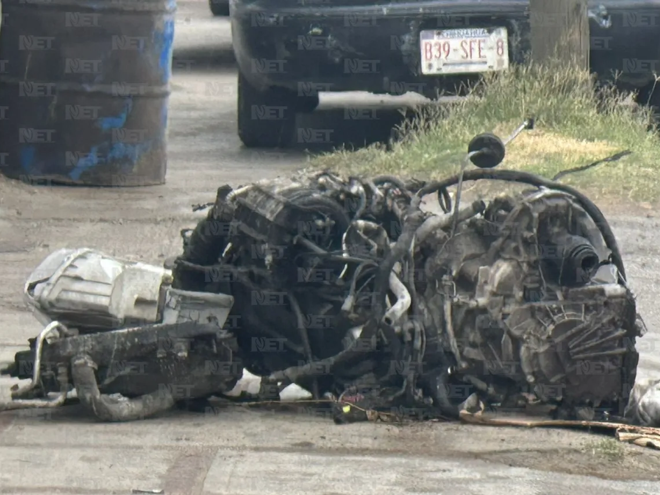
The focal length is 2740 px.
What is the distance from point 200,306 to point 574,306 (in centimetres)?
132

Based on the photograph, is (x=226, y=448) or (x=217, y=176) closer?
(x=226, y=448)

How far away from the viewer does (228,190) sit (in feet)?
31.0

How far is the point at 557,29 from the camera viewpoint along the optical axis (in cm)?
1709

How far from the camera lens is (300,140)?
19501 mm

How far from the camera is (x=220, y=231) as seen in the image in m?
9.49

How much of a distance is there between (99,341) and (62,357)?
0.12m

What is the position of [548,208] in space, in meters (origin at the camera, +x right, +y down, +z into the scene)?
(0.71, -0.13, 8.93)

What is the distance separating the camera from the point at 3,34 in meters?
16.1

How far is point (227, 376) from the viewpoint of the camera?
8.93m

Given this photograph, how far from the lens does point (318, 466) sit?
791 cm

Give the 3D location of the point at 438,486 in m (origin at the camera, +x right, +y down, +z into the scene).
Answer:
(0.30, 0.67, 7.63)

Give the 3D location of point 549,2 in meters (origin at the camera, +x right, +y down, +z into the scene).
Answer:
(1.36, -1.52, 16.92)

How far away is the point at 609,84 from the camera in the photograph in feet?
58.7

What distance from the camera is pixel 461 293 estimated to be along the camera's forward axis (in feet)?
29.0

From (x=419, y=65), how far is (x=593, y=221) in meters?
7.72

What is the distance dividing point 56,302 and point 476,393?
4.62ft

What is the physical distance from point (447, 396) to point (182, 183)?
8140 mm

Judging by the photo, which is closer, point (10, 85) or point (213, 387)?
point (213, 387)

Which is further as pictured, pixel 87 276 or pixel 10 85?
pixel 10 85

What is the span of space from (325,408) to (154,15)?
724cm
